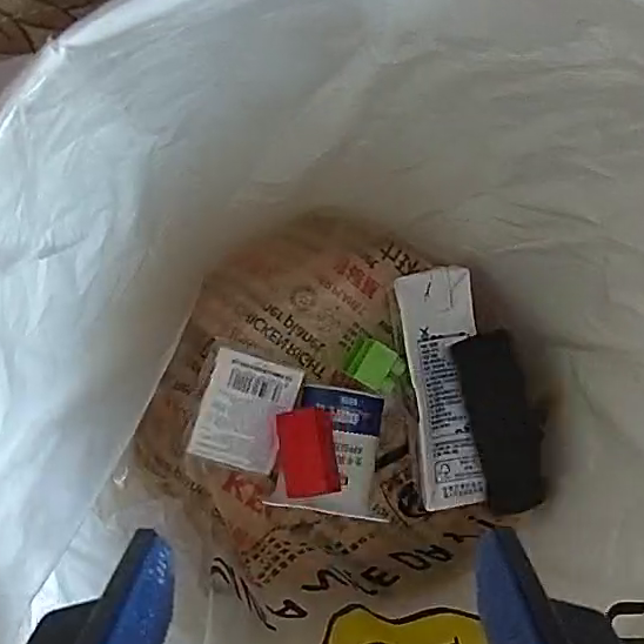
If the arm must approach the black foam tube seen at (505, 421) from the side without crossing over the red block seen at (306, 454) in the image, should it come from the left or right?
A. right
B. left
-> A
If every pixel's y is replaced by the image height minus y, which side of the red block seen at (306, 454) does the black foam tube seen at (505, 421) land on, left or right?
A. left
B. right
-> B
